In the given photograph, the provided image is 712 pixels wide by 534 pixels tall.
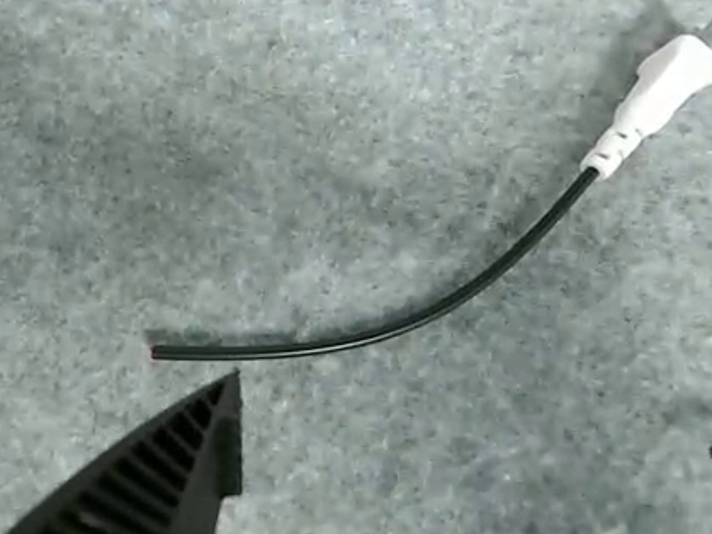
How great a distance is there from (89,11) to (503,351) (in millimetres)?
142

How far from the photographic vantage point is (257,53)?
0.679 feet

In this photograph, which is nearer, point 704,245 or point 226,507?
point 226,507

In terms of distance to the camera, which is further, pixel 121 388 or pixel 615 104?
pixel 615 104

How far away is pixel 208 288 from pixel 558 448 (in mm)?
96

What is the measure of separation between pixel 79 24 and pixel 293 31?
2.27 inches

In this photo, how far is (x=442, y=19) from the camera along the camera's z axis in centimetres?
21.6

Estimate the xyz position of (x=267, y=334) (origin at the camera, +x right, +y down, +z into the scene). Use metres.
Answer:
(-0.022, 0.017, 0.192)

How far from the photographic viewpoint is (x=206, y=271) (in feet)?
0.64

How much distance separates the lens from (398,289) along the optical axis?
0.20 meters

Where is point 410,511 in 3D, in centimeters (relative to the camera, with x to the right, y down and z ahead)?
(1.3, 5.9, 18.8)

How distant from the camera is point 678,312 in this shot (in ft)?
0.68

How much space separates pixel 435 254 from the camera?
202 millimetres

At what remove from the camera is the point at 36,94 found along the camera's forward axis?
0.649ft

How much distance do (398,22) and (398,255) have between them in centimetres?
6.5

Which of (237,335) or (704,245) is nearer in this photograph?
(237,335)

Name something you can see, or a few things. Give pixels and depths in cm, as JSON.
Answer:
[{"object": "loose plug", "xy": [658, 92], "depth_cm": 20.1}]

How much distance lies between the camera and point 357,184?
0.20 metres
